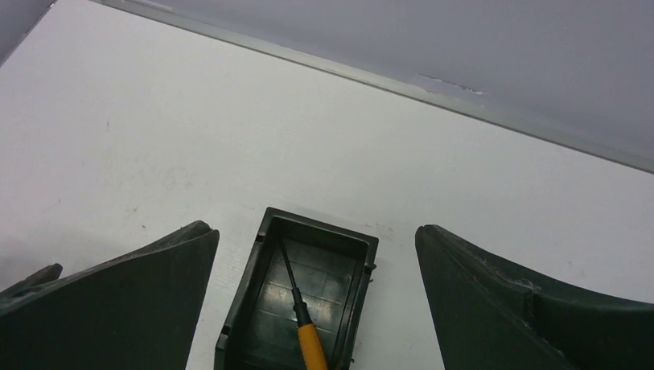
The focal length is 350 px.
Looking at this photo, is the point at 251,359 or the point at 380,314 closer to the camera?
the point at 251,359

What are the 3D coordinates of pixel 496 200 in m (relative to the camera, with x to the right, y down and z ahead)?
(0.224, 0.021, 0.462)

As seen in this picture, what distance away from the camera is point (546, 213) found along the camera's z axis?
1.506ft

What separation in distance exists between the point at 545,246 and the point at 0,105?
29.56 inches

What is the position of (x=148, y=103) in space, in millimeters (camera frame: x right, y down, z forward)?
(-251, -115, 485)

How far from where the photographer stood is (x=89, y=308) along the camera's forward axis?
0.226ft

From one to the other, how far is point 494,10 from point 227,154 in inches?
14.30

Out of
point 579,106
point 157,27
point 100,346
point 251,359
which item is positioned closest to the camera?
point 100,346

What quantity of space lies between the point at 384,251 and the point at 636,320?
0.39m

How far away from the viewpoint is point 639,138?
492 millimetres

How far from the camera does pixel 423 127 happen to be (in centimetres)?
49.7

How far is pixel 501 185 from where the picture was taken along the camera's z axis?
1.543ft

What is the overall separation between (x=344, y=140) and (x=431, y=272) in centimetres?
36.2

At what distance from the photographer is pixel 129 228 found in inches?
16.50

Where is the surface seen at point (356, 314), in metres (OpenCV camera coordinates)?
(0.028, 0.121, 0.328)

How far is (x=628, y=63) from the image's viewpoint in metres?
0.40

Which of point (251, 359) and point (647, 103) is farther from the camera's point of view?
point (647, 103)

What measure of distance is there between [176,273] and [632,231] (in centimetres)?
56.8

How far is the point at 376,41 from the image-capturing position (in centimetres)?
48.9

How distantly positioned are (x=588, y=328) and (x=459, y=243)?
5.8cm

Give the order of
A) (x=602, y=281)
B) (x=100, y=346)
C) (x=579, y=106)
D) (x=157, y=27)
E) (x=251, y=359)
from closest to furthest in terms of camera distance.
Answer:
(x=100, y=346), (x=251, y=359), (x=602, y=281), (x=579, y=106), (x=157, y=27)

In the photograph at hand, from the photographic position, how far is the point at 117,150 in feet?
1.49

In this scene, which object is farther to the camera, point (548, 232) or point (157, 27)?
point (157, 27)
